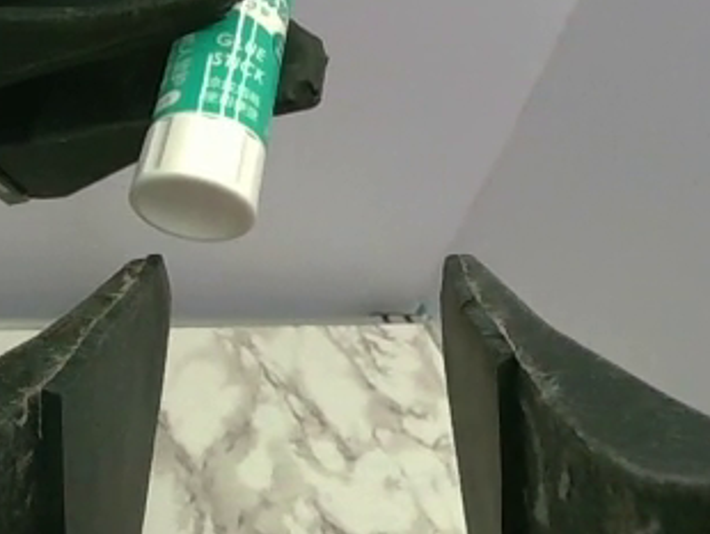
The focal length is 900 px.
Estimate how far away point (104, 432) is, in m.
0.104
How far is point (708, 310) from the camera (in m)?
0.724
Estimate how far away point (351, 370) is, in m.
0.879
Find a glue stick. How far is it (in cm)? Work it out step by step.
Pixel: (202, 163)
Edges: (180, 39), (280, 67)
Size in the image = sqrt((280 - 180)**2 + (67 - 39)**2) = 104 px
True size ~ 1.7 cm
Depth = focal length * true size / size in the image = 900 * 1.7 / 104 = 14.7 cm
